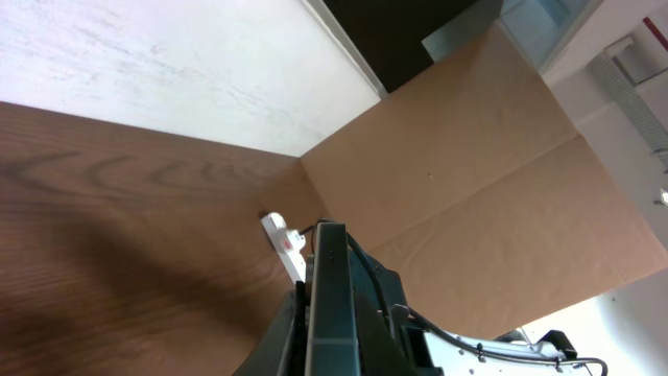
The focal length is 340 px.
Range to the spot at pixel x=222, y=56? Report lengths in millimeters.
It's 556 mm away.
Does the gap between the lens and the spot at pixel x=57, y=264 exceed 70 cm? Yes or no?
no
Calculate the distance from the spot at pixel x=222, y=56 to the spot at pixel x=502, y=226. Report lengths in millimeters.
approx 878 mm
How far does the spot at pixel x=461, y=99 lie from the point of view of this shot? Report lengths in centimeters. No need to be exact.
The camera is 104 cm from the spot at pixel x=461, y=99.
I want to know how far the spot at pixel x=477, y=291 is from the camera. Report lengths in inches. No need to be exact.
Depth: 40 in.
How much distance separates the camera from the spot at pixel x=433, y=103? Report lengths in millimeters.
1073 mm or so.
